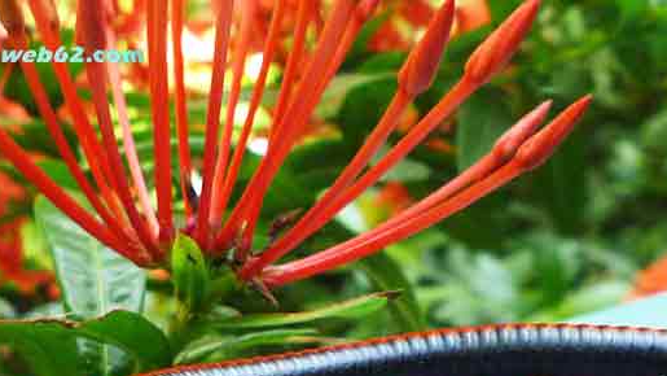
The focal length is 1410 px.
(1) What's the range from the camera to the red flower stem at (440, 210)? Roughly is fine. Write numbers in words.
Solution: one hundred seventy-four millimetres
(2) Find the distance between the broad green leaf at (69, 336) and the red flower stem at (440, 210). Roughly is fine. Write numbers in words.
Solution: fifty-six millimetres
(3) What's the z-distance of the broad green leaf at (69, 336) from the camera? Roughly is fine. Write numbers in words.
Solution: one hundred ninety-three millimetres
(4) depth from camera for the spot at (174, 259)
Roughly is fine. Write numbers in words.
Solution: one hundred seventy-nine millimetres
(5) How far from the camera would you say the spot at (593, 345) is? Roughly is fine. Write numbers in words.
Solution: two hundred seven millimetres
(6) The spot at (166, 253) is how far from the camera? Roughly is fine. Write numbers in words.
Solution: one hundred seventy-nine millimetres
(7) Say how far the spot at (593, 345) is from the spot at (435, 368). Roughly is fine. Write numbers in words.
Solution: twenty-four millimetres
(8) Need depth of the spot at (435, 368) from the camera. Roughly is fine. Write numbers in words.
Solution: two hundred three millimetres
